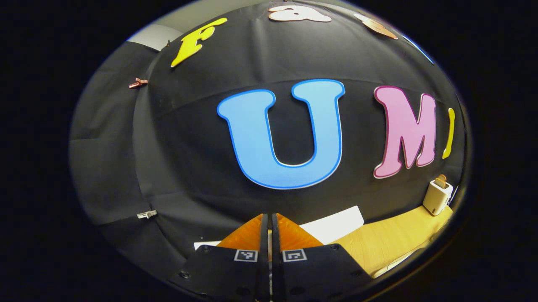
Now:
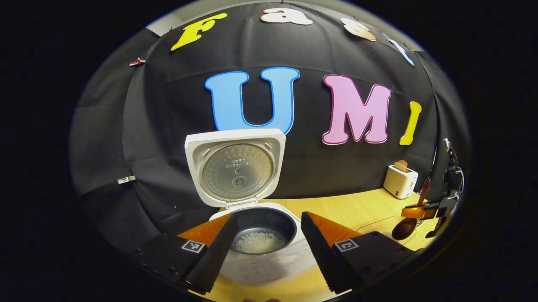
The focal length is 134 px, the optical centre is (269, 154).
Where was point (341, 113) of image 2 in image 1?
[396, 138]
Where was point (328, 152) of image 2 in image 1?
[377, 185]
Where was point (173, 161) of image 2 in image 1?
[197, 197]
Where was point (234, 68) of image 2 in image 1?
[253, 85]
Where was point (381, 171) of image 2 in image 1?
[422, 189]
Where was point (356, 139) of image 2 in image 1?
[408, 166]
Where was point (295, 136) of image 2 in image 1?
[342, 175]
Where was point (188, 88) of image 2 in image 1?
[198, 116]
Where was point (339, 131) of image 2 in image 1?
[393, 160]
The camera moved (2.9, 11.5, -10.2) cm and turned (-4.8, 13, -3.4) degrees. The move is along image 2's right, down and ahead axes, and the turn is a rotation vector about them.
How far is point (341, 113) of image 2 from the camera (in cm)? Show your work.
In image 1: (396, 138)
Lens distortion: too large to triangulate
Depth ≈ 42.9 cm
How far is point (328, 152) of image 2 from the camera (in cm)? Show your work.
In image 1: (377, 185)
Lens distortion: too large to triangulate
Depth ≈ 50.6 cm
